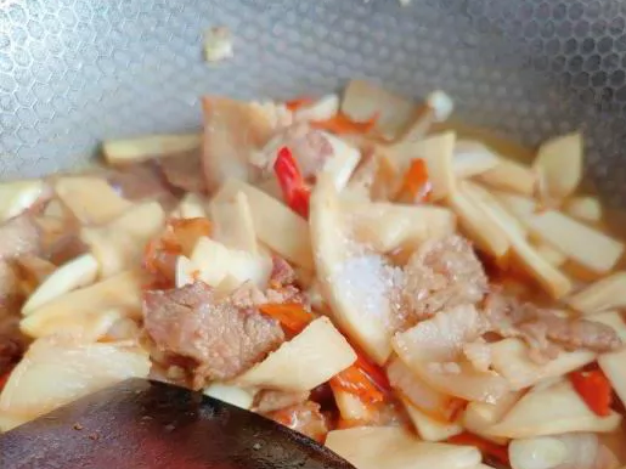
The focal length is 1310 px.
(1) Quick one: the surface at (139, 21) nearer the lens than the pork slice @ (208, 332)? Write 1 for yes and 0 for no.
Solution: 0
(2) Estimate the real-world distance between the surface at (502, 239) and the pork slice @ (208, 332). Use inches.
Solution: roughly 4.0in
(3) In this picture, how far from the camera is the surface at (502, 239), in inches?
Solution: roughly 15.8in
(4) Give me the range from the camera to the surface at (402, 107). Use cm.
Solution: roughly 45.0cm
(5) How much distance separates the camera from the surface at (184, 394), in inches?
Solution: roughly 14.2in
